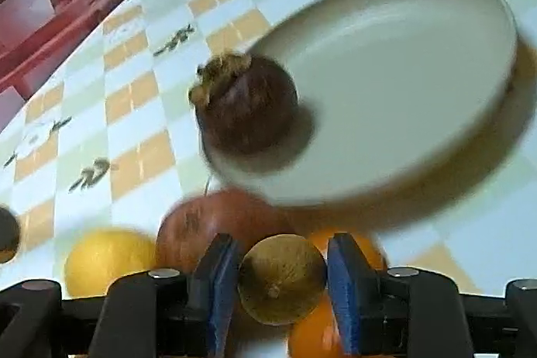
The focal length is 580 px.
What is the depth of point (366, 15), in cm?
38.4
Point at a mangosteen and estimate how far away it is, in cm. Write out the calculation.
Pixel: (249, 102)
Endpoints: (230, 53), (260, 152)
Apparent size = sqrt((260 - 230)^2 + (152 - 53)^2) = 103 px
Actual size: about 5.6 cm
Distance from the camera = focal length * actual size / apparent size = 580 * 5.6 / 103 = 31.5 cm
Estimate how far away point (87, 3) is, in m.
0.971
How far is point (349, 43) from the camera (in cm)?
37.8
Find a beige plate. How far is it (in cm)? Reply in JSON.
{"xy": [407, 67], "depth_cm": 32.8}
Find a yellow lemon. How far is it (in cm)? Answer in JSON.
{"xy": [106, 258], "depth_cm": 24.9}
